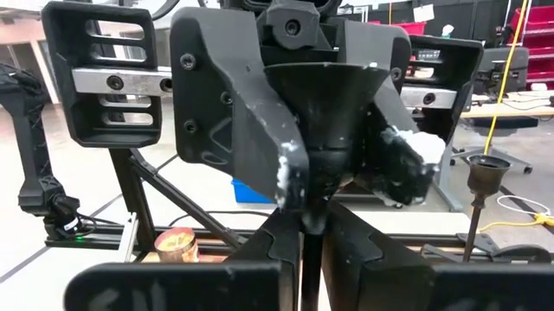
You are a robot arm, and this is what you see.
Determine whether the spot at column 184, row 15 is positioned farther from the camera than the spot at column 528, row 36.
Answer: no
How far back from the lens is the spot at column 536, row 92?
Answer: about 97.1 in
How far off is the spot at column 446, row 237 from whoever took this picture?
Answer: about 23.2 in
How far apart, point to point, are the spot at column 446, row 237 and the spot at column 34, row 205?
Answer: about 36.7 in
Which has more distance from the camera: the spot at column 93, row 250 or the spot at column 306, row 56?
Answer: the spot at column 93, row 250
